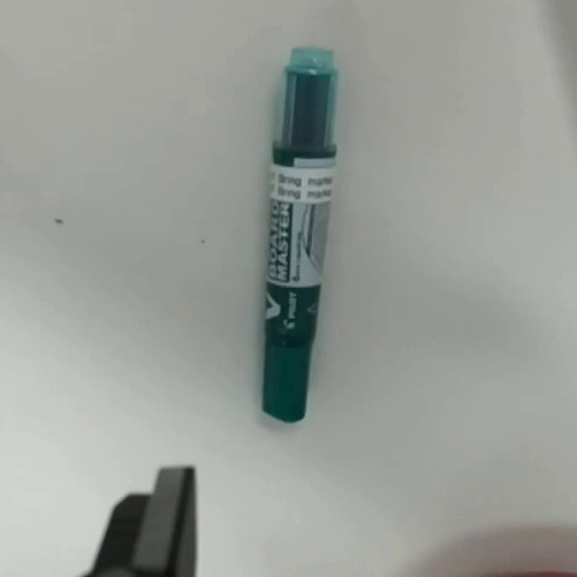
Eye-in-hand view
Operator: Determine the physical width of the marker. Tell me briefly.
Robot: Approximately 21mm.
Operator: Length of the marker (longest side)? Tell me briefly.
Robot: Around 136mm long.
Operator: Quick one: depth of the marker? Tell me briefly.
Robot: Roughly 286mm from the viewpoint.
